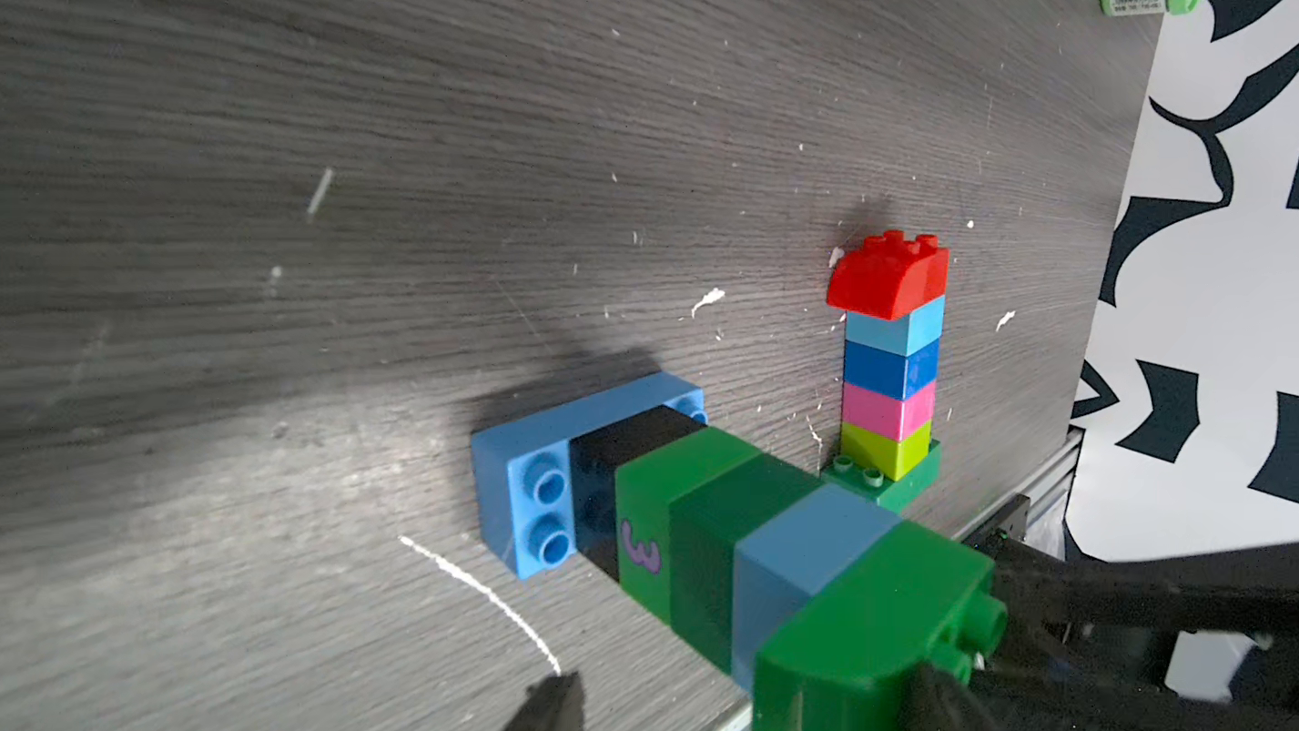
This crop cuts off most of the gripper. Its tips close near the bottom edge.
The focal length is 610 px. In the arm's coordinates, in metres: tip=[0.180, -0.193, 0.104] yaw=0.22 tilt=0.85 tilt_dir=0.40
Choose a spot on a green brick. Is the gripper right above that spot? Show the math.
Green brick: pixel (716, 516)
Where the gripper would land: (736, 710)
Offset right in the image ≈ 0.021 m, after correcting for the viewing angle (in raw pixels, the point is left of the landing spot)
Offset up in the image ≈ 0.014 m
Image right, in the arm's axes = (cos(yaw), sin(yaw)) = (cos(0.22), sin(0.22)) = (0.976, 0.218)
Image up, in the arm's axes = (-sin(yaw), cos(yaw)) = (-0.218, 0.976)
Move = offset right * image right + offset up * image up = 0.021 * (0.976, 0.218) + 0.014 * (-0.218, 0.976) = (0.017, 0.018) m
Goal = tip + move = (0.180, -0.193) + (0.017, 0.018) = (0.197, -0.175) m
Distance to move = sqrt(0.017^2 + 0.018^2) = 0.025 m
Lined up (within 0.02 m)? 0.025 >= 0.02, so no
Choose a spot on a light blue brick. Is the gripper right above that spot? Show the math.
Light blue brick: pixel (905, 334)
Where the gripper would land: (736, 710)
Offset right in the image ≈ 0.172 m
Offset up in the image ≈ 0.008 m
Image right, in the arm's axes = (cos(yaw), sin(yaw)) = (cos(0.22), sin(0.22)) = (0.976, 0.218)
Image up, in the arm's axes = (-sin(yaw), cos(yaw)) = (-0.218, 0.976)
Move = offset right * image right + offset up * image up = 0.172 * (0.976, 0.218) + 0.008 * (-0.218, 0.976) = (0.166, 0.045) m
Goal = tip + move = (0.180, -0.193) + (0.166, 0.045) = (0.346, -0.148) m
Distance to move = sqrt(0.166^2 + 0.045^2) = 0.172 m
Lined up (within 0.02 m)? 0.172 >= 0.02, so no
